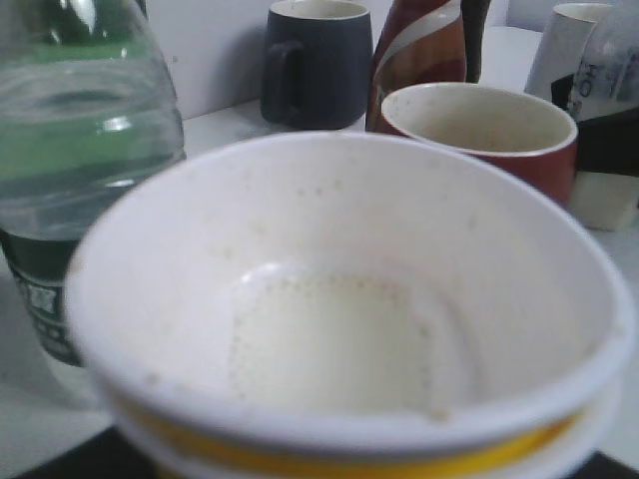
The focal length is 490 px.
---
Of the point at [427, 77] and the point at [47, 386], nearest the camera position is the point at [47, 386].
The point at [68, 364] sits one hundred sixty-two millimetres from the camera.
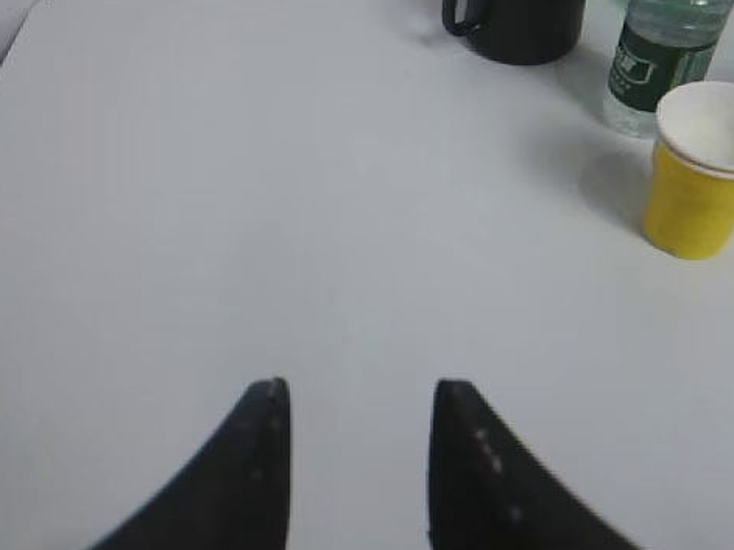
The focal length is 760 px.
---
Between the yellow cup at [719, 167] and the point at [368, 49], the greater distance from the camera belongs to the point at [368, 49].
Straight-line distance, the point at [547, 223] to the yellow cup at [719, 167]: one hundred seven millimetres.
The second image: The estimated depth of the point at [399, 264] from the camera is four hundred fifty-seven millimetres.
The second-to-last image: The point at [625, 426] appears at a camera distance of one hundred seventy-four millimetres.
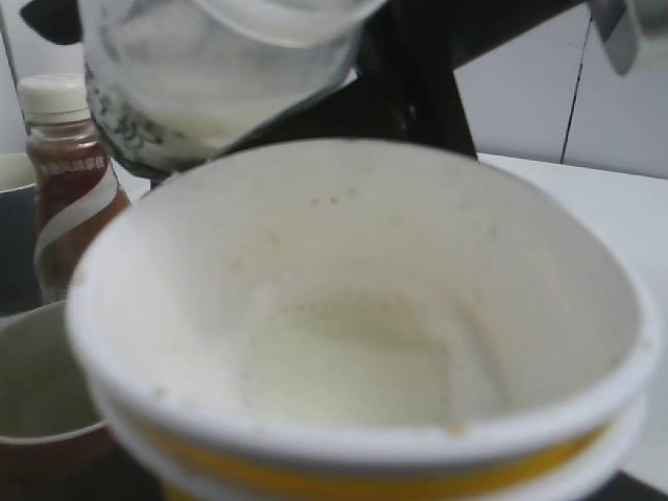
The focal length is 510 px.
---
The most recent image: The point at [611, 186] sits five hundred eighty-two millimetres from the camera.
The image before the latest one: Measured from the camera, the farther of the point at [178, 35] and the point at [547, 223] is the point at [178, 35].
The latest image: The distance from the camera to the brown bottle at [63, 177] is two hundred forty-five millimetres.
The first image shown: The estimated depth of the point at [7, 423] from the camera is one hundred seventy-one millimetres.
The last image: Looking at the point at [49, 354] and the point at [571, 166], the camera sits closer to the point at [49, 354].
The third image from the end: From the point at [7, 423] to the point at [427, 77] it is two hundred fifty millimetres.
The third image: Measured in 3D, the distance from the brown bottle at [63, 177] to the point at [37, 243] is forty millimetres.
